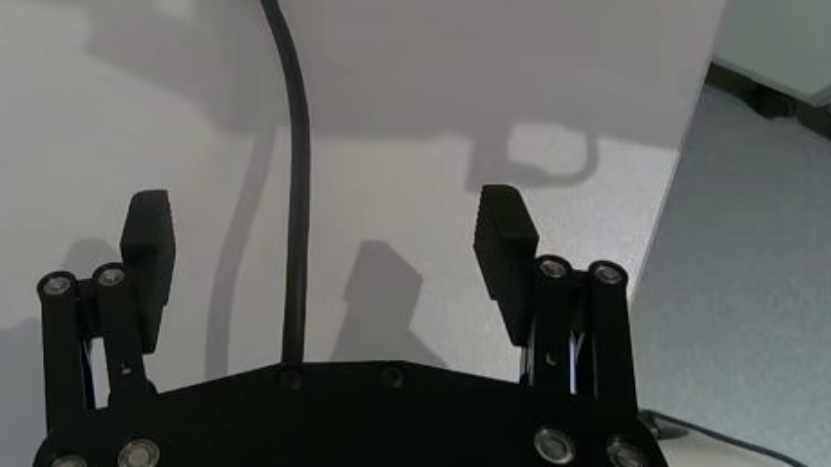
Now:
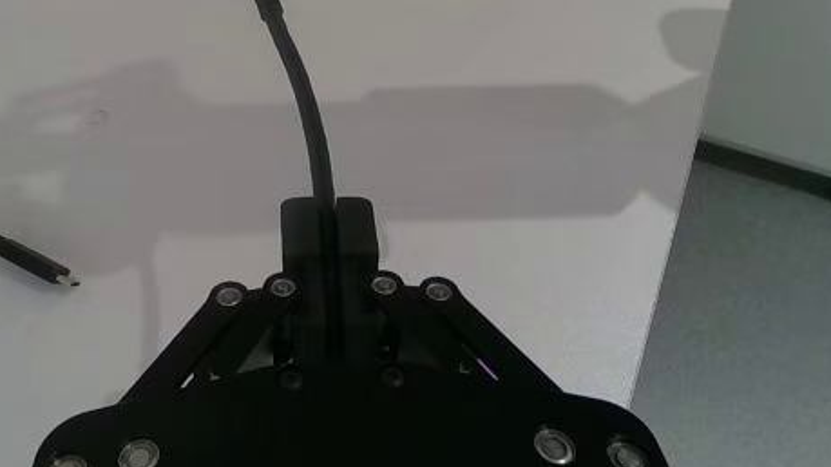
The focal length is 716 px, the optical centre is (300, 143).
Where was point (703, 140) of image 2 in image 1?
hidden
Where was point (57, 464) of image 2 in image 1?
on the gripper
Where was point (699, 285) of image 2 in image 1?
hidden
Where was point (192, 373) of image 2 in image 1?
on the gripper
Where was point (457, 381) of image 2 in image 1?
on the gripper
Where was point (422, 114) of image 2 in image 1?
out of view
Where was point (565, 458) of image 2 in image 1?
on the gripper
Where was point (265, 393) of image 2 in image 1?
on the gripper
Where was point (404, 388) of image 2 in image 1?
on the gripper
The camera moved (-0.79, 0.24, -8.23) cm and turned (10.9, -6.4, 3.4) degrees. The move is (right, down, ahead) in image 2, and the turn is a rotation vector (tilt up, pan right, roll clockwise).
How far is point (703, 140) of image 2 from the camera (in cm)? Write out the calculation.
In image 1: hidden, so can't triangulate
Depth by eye ≈ 126.1 cm
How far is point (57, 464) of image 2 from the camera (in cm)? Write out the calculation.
In image 1: it moves with the camera, so can't triangulate
Depth by eye ≈ 10.3 cm
